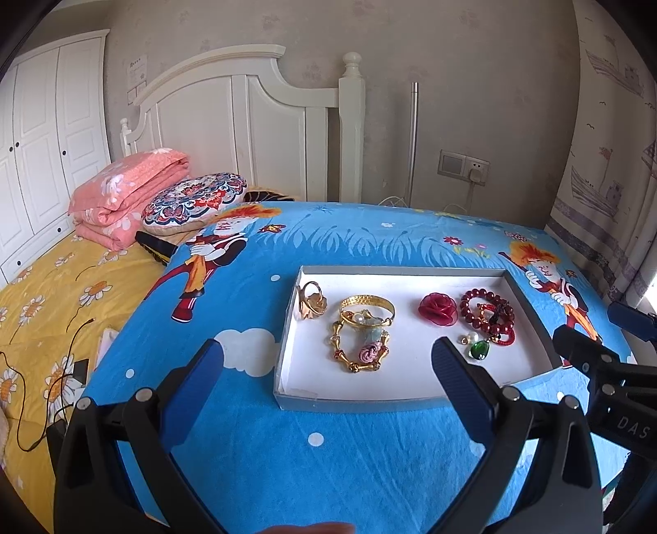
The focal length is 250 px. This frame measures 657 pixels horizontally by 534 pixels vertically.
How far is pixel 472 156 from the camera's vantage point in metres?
0.682

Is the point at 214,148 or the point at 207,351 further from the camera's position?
the point at 214,148

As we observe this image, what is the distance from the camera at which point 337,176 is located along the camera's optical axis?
0.866 metres

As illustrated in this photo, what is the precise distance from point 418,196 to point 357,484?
86.2cm

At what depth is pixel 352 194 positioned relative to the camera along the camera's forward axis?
0.856 m

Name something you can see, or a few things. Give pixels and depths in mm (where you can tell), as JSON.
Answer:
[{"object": "white headboard", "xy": [246, 123], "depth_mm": 840}, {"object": "gold bamboo-link bracelet", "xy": [354, 367]}, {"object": "green pendant", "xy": [478, 350], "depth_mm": 222}, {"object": "shallow white tray", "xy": [415, 394]}, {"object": "gold bangle", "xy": [366, 309]}, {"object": "bed", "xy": [50, 301]}]

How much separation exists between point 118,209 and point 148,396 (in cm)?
102.8

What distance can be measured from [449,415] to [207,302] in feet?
1.006

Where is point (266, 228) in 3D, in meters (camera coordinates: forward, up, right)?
(0.448, 0.076, -0.111)

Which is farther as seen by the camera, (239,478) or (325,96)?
(325,96)

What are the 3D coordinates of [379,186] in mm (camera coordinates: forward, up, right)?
(861, 300, 186)

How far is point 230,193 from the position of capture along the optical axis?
0.694m

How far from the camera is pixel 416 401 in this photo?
6.84 inches

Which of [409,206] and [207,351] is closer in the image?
[207,351]

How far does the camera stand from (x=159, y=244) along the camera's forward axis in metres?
0.630

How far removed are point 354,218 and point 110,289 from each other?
0.722 m

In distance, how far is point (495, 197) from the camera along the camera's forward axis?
0.720 metres

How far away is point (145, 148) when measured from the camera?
109.0 centimetres
